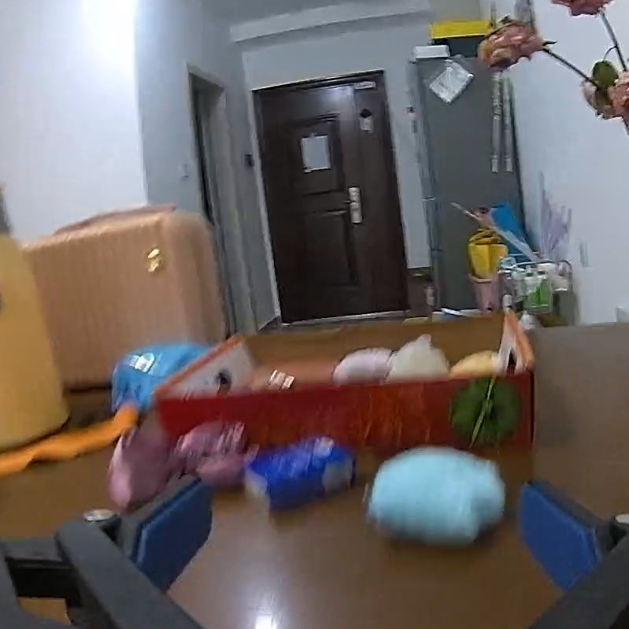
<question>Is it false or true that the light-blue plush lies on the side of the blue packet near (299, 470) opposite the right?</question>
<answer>false</answer>
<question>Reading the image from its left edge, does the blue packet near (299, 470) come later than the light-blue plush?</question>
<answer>no</answer>
